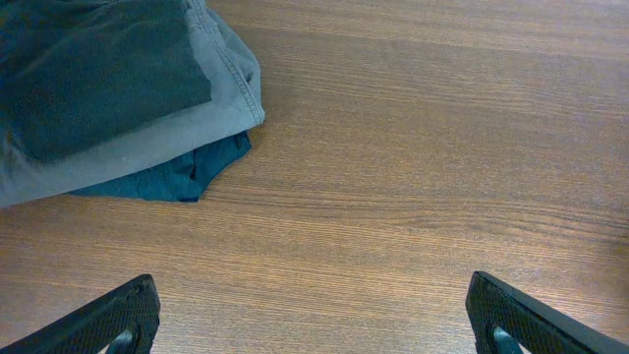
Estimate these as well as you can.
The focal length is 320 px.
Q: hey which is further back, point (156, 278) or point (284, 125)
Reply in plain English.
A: Point (284, 125) is the farther one.
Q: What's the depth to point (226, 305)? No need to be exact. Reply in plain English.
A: Maybe 33 centimetres.
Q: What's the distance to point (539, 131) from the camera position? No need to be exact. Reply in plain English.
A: About 41 centimetres from the camera.
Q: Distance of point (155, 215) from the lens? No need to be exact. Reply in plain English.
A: Looks like 36 centimetres.
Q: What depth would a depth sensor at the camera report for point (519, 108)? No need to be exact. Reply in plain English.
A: Point (519, 108) sits about 43 centimetres away.
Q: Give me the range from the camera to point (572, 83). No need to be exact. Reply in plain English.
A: Maybe 44 centimetres.
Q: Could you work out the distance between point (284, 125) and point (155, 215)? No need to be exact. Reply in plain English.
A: I get 19 centimetres.
